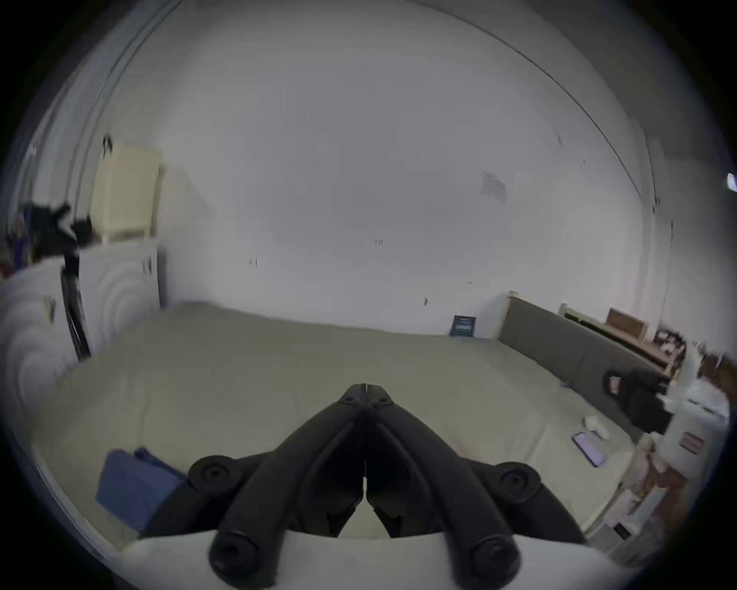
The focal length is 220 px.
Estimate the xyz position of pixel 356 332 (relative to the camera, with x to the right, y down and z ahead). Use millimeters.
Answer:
(-65, 188, 1097)

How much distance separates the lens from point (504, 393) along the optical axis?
0.695 m

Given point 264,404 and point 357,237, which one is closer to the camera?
point 264,404

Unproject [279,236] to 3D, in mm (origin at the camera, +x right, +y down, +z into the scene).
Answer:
(-458, -306, 1029)

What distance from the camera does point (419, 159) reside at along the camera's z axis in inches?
39.83

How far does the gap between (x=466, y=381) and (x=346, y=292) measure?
2.378 ft

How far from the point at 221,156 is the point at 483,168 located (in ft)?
4.981

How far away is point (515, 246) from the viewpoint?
1.222 meters

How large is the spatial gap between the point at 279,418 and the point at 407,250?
969 millimetres

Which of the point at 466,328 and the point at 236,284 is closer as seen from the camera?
the point at 236,284

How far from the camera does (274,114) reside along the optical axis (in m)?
0.840

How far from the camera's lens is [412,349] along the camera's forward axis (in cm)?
100.9

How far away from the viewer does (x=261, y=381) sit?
0.578 metres

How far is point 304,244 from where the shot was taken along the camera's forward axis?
105.8cm

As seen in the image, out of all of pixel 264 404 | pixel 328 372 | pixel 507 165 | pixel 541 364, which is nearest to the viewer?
pixel 264 404

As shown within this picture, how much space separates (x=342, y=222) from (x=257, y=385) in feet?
2.732

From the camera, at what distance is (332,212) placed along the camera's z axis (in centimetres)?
103.7

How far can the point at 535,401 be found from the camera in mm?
622

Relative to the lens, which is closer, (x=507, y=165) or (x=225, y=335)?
(x=225, y=335)

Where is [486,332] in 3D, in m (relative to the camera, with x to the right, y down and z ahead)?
(0.811, 0.248, 1.346)

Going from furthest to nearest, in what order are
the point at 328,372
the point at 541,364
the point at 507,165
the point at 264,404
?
1. the point at 507,165
2. the point at 541,364
3. the point at 328,372
4. the point at 264,404

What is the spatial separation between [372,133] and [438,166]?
15.95 inches

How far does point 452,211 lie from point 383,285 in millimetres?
577
